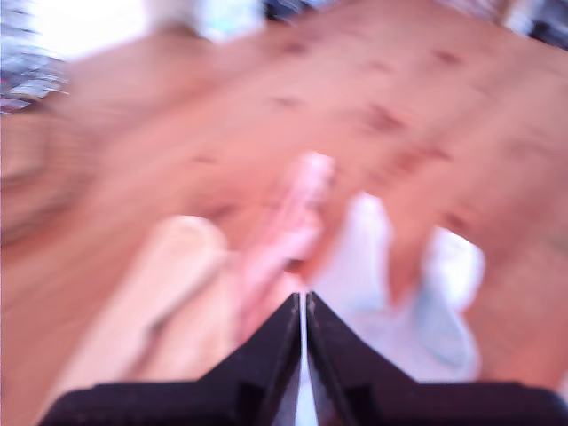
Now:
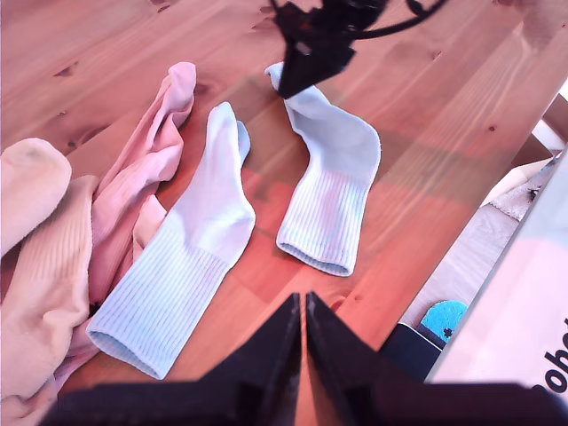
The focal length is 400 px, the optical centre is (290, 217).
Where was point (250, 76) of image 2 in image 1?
[370, 169]
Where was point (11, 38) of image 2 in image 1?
[159, 127]
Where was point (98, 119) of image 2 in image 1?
[233, 200]
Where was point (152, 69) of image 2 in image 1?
[280, 159]
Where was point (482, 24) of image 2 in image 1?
out of view
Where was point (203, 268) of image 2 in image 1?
hidden
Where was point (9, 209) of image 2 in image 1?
[164, 278]
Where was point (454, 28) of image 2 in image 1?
[567, 130]
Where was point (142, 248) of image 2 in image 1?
hidden
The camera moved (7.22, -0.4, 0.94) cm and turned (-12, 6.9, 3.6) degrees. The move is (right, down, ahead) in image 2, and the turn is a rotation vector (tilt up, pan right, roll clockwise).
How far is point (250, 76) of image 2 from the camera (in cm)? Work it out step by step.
In image 1: (370, 169)
Lens distortion: small
Corrected for the turn = (370, 169) rotated by (12, -6.9, -3.6) degrees = (317, 78)
Shift in x = 317 - 250 = 67 px
Pixels from centre = 317 - 290 = 27 px
Depth = (focal length × move right - pixels from centre × move ahead) / shift = (400 × 7.22 - 27 × 0.94) / 67 = (2888 - 25.38) / 67 = 2862.62 / 67 = 42.7 cm
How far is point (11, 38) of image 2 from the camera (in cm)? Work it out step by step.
In image 1: (159, 127)
Lens distortion: small
Corrected for the turn = (159, 127) rotated by (12, -6.9, -3.6) degrees = (82, 37)
Shift in x = 82 - 11 = 71 px
Pixels from centre = 82 - 290 = -208 px
Depth = (focal length × move right - pixels from centre × move ahead) / shift = (400 × 7.22 - (-208) × 0.94) / 71 = (2888 - (-195.52)) / 71 = 3083.52 / 71 = 43.4 cm
